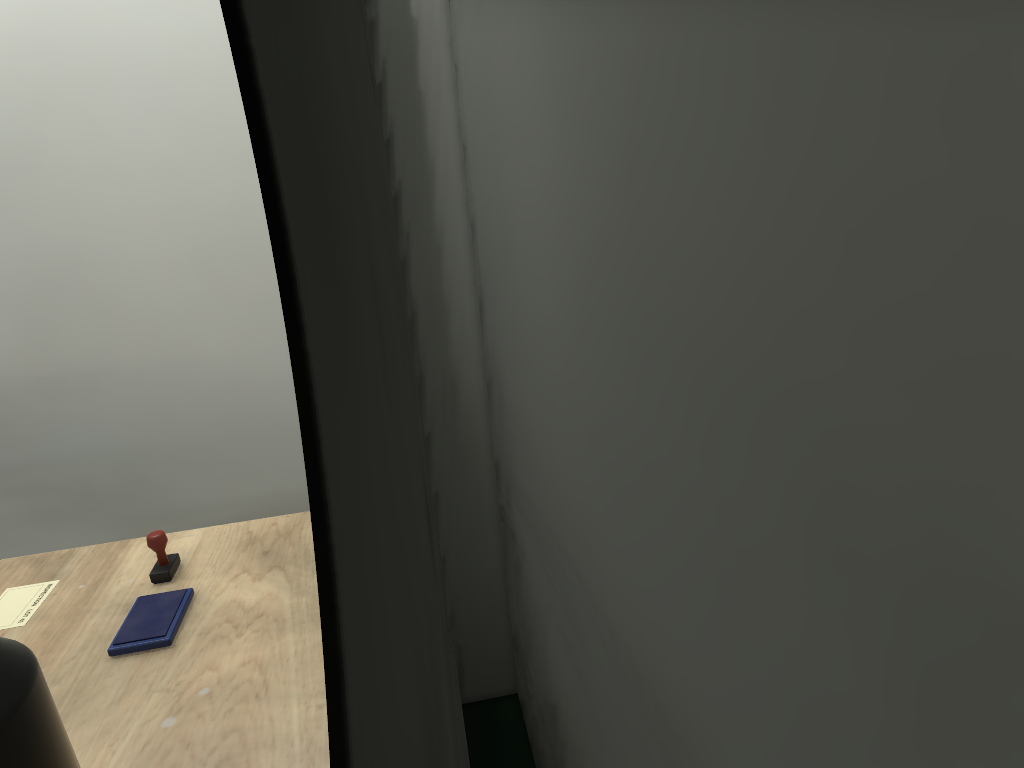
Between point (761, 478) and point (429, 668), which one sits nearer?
point (429, 668)

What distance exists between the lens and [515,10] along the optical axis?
712 mm

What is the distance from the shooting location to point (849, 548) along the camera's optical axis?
0.845 ft

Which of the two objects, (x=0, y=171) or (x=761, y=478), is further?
(x=0, y=171)

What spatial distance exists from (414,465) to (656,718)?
512 mm

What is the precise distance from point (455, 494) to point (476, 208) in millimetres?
704

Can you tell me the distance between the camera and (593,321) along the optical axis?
574mm

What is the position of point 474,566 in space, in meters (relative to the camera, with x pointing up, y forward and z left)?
(-0.470, 1.698, 0.097)

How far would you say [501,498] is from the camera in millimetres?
1571

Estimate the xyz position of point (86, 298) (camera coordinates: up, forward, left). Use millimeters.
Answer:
(173, 1336, 863)

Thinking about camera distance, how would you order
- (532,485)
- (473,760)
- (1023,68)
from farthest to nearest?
(473,760), (532,485), (1023,68)

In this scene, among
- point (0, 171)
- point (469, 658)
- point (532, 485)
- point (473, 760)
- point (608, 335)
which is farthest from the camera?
point (469, 658)

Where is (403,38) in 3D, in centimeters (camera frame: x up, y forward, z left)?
(67.6, 128.9, 21.2)

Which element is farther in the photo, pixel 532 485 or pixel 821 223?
pixel 532 485

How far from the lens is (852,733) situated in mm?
272

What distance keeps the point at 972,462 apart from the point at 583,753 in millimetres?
880

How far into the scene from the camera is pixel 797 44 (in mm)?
247

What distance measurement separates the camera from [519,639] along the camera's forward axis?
160.1 centimetres

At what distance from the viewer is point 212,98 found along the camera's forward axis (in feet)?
4.147

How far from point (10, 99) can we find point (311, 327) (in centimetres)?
158.6

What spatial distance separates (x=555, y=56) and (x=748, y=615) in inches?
18.84

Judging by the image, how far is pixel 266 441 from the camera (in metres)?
1.496

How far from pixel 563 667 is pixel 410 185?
970mm
